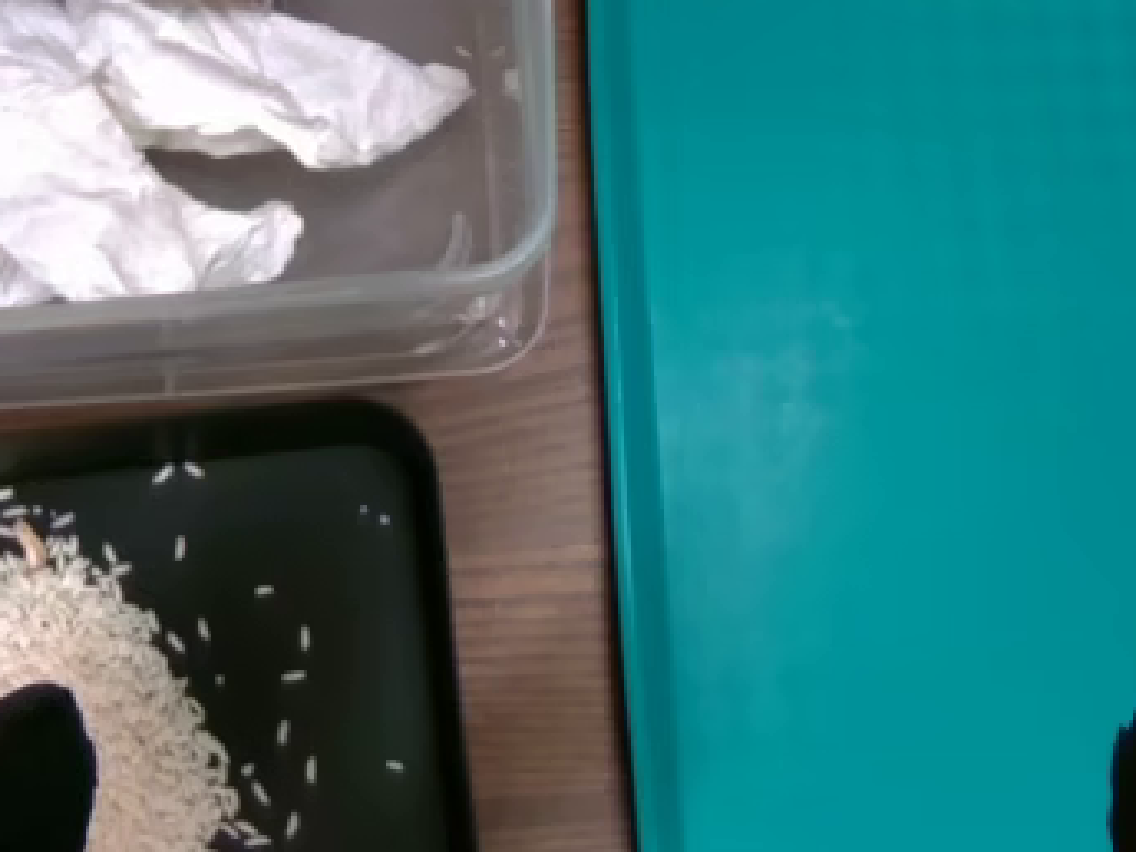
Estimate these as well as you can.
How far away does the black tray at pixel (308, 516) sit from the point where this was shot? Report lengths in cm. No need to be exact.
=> about 32 centimetres
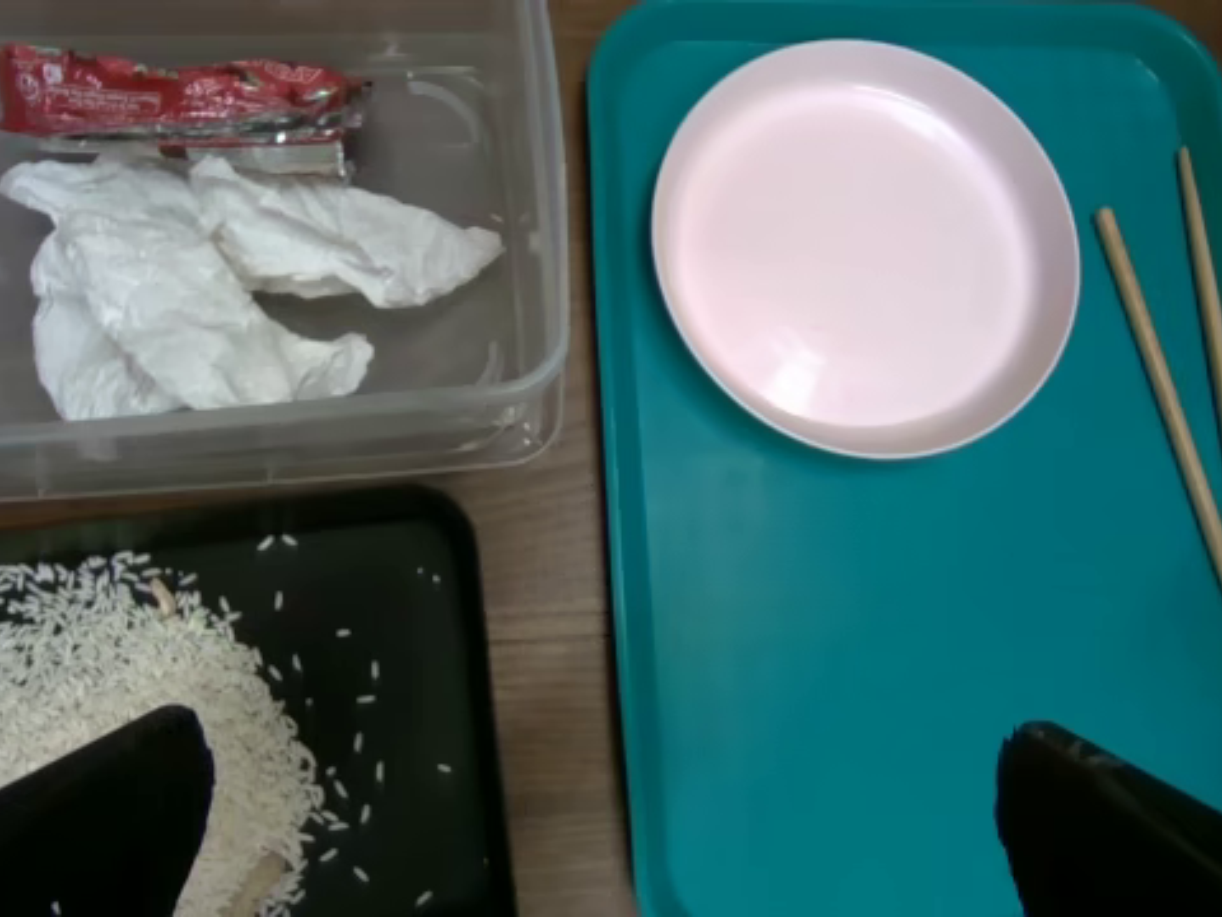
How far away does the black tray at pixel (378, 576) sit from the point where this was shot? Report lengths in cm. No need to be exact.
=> about 32 centimetres
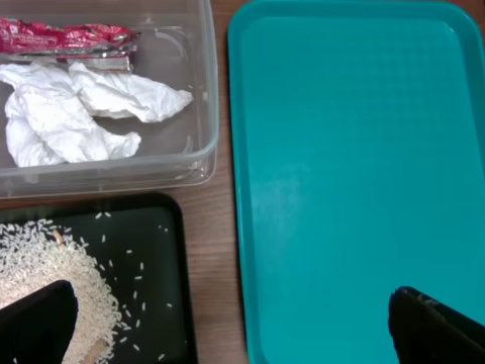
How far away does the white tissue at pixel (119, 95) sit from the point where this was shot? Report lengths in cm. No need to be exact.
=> about 30 centimetres
